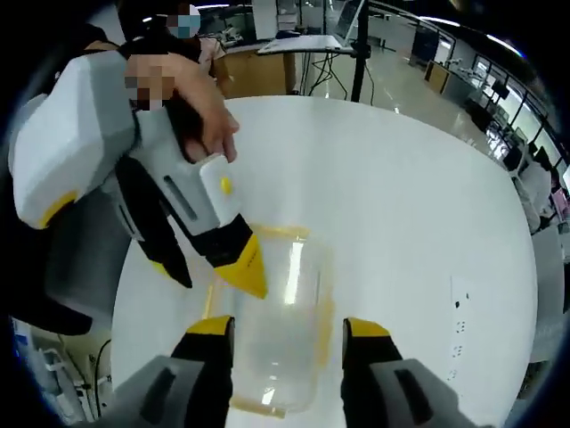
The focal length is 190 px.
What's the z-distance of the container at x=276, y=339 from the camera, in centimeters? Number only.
20.0
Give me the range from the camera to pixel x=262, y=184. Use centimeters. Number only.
29.8
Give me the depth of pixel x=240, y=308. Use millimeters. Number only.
218
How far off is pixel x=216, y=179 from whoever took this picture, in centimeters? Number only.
7.9
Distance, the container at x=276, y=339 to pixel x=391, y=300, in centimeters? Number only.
15.8
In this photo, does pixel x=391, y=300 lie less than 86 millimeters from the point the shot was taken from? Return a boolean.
false
